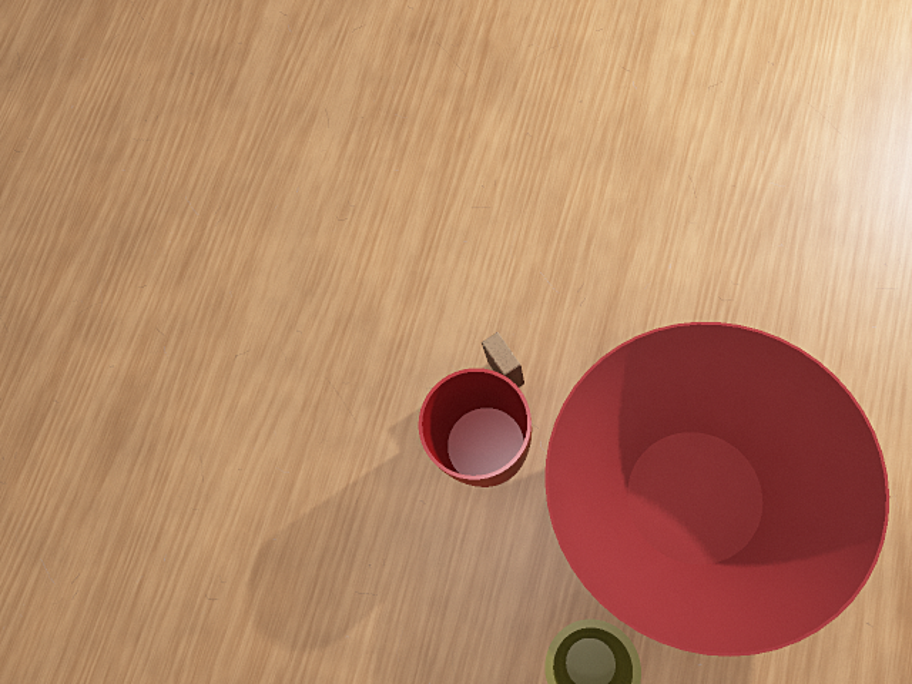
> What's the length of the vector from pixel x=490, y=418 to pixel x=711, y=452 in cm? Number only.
15.2
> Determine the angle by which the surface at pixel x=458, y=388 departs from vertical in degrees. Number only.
3
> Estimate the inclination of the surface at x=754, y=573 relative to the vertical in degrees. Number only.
37
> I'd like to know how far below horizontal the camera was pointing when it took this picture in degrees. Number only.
71
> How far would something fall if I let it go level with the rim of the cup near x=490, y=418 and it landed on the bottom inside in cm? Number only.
7.5
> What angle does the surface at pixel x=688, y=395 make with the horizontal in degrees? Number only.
54
